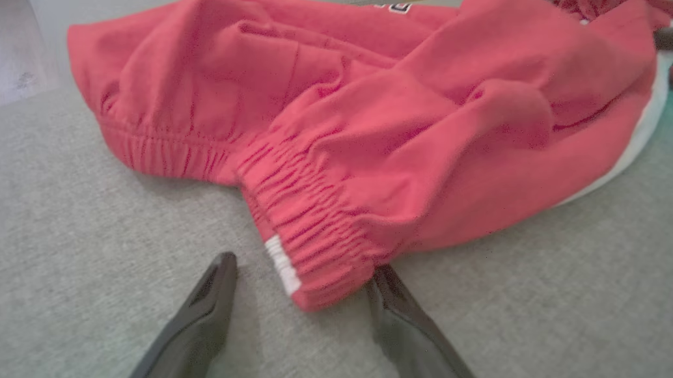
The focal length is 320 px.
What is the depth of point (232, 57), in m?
0.108
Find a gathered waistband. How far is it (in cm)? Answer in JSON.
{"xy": [304, 247], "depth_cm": 8.8}
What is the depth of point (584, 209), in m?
0.124
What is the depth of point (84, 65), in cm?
11.6
